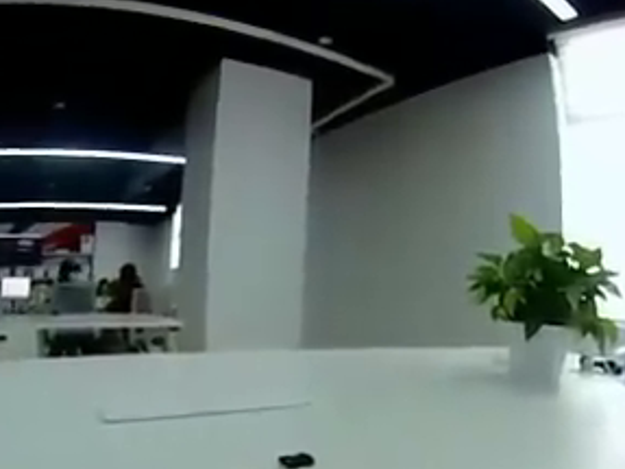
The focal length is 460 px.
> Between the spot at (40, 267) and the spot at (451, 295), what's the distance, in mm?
That's roughly 4243 millimeters.
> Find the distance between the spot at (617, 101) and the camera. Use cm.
The camera is 216.7 centimeters from the spot at (617, 101).
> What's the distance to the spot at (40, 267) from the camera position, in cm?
I'd say 453.2 centimeters.
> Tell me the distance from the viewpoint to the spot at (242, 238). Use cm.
It's roughly 291.5 centimeters from the lens.
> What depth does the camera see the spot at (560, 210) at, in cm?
234.1 centimeters from the camera.
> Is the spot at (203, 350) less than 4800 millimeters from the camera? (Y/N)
Y.
